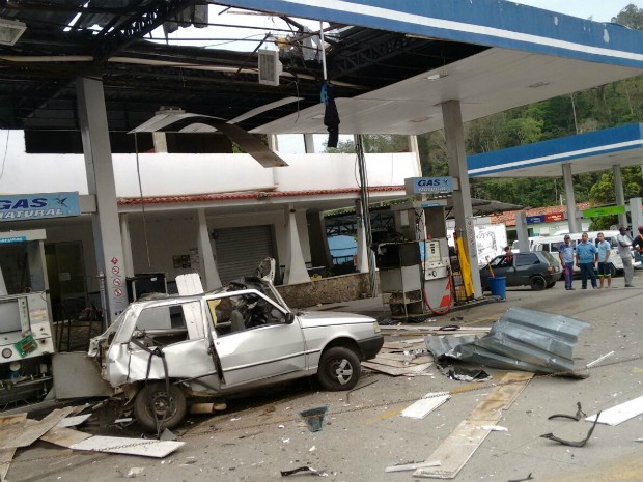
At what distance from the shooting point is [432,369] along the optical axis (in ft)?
30.3

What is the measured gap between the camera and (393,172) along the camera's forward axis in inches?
908

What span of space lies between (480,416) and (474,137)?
63127 mm

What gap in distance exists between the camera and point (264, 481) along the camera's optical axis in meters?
5.62

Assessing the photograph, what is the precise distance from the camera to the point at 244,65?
41.3 ft

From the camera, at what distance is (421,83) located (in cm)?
1525

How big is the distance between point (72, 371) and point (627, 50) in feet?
47.1

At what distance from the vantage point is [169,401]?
7.49 meters

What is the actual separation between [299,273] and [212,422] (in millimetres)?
12813

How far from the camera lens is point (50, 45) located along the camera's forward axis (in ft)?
34.0

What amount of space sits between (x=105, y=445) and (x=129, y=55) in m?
7.15

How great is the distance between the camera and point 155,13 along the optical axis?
955cm

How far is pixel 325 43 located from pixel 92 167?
562 centimetres

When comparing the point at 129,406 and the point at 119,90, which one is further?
the point at 119,90

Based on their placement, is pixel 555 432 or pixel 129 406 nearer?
pixel 555 432

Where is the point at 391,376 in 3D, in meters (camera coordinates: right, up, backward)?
(1.05, -2.04, -9.14)

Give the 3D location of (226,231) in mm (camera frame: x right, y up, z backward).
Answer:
(-3432, 338, -21969)

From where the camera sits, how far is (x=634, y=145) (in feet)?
81.4

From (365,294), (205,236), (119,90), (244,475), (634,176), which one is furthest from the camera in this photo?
(634,176)

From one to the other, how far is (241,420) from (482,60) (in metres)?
9.74

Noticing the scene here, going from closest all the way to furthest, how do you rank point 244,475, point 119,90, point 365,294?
point 244,475 < point 119,90 < point 365,294

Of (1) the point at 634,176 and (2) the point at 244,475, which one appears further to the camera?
(1) the point at 634,176

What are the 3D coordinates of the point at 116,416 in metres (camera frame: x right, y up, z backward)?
(-2.91, -2.49, -8.63)
